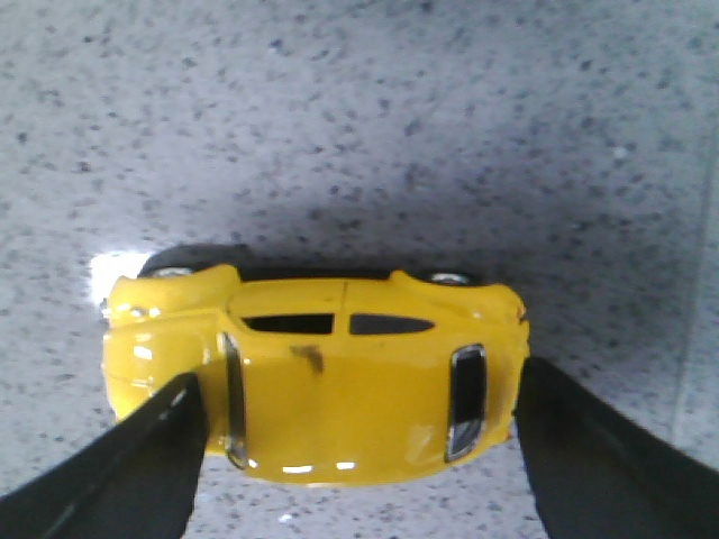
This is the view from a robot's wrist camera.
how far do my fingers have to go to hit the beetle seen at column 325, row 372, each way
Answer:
The arm brings its fingertips to the beetle seen at column 325, row 372 by translating the gripper 9 millimeters to the left, 11 millimeters up and 4 millimeters back.
